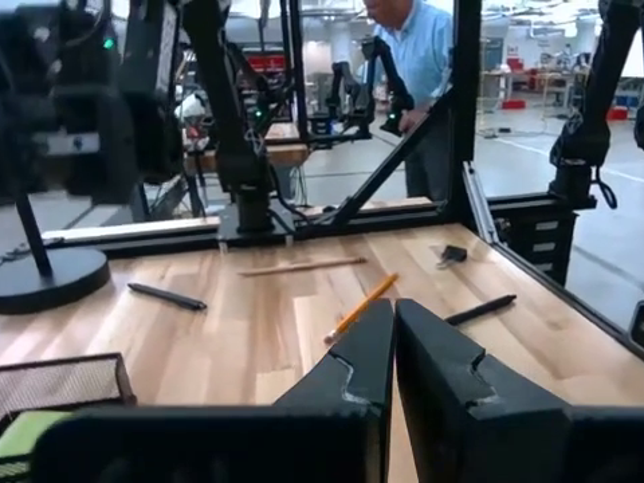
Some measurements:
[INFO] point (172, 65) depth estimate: 36.1 centimetres
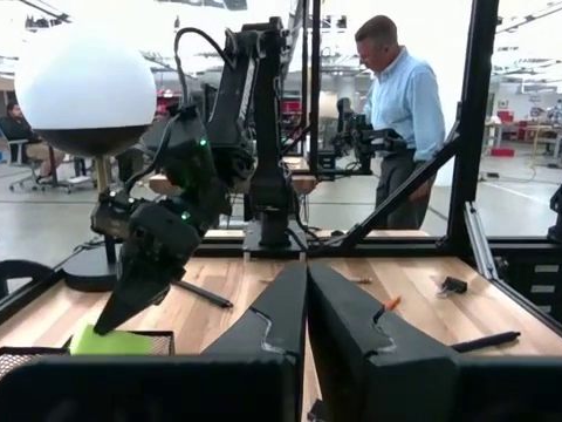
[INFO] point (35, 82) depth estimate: 51.7 centimetres
